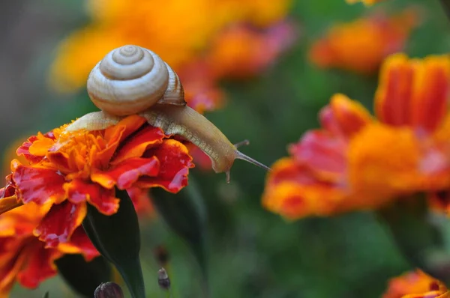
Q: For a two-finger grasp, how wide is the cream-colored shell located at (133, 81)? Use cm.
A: 2.0 centimetres
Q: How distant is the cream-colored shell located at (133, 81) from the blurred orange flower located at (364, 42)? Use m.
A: 0.201 metres
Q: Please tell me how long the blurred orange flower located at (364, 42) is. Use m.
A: 0.044 metres
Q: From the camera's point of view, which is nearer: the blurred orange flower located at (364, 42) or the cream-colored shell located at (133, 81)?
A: the cream-colored shell
